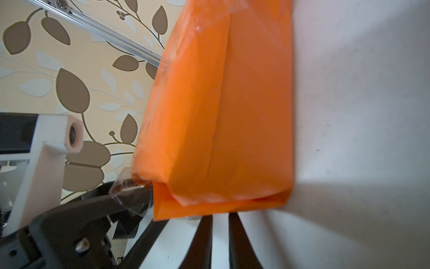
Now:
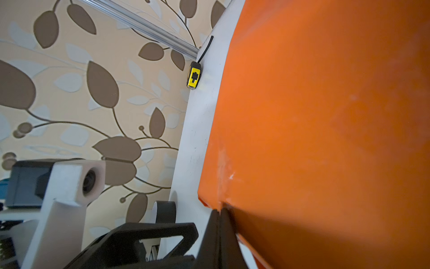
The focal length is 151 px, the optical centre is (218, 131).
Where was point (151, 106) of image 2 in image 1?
[123, 113]
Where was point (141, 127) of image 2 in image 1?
[111, 132]
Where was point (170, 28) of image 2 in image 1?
[145, 43]
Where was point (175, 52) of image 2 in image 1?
[149, 65]
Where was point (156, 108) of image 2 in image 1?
[129, 115]
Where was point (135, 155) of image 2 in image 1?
[103, 160]
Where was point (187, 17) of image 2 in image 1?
[159, 34]
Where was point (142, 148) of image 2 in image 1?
[111, 154]
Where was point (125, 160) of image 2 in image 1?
[91, 165]
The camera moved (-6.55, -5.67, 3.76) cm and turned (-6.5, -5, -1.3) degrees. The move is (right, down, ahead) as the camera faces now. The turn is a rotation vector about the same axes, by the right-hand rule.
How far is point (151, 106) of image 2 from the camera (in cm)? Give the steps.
Match in image 1: (123, 113)
Lens distortion: small
Without the rotation = (123, 113) rotated by (6.5, 5, 1.3) degrees = (139, 95)
Parallax in x = 139 - 151 = -12 px
Pixels from centre = 139 - 218 = -79 px
Depth = (focal length * move right - pixels from centre * move ahead) / parallax = (151 * (-6.55) - (-79) * 3.76) / (-12) = (-989.05 - (-297.04)) / (-12) = -692.01 / (-12) = 57.7 cm
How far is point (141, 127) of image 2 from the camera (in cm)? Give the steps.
Match in image 1: (111, 132)
Lens distortion: small
Without the rotation = (111, 132) rotated by (6.5, 5, 1.3) degrees = (129, 113)
Parallax in y = 113 - 127 = -14 px
Pixels from centre = 113 - 131 = -18 px
Depth = (focal length * move down - pixels from centre * move ahead) / parallax = (151 * (-5.67) - (-18) * 3.76) / (-14) = (-856.17 - (-67.68)) / (-14) = -788.49 / (-14) = 56.3 cm
